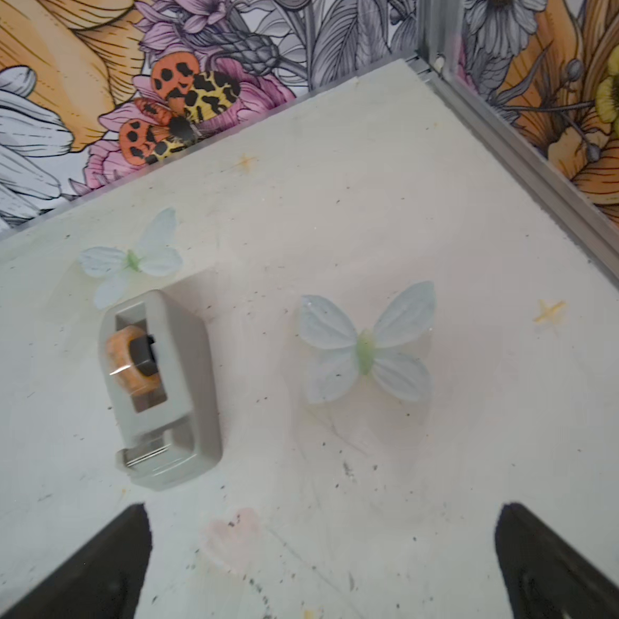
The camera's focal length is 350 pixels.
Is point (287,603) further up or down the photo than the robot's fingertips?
down
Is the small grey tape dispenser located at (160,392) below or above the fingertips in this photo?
above
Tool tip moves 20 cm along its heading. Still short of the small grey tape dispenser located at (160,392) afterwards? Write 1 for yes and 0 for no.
0
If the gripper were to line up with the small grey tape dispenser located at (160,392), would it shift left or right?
left
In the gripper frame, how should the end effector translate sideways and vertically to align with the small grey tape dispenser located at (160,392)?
left by 10.1 cm; down by 5.1 cm
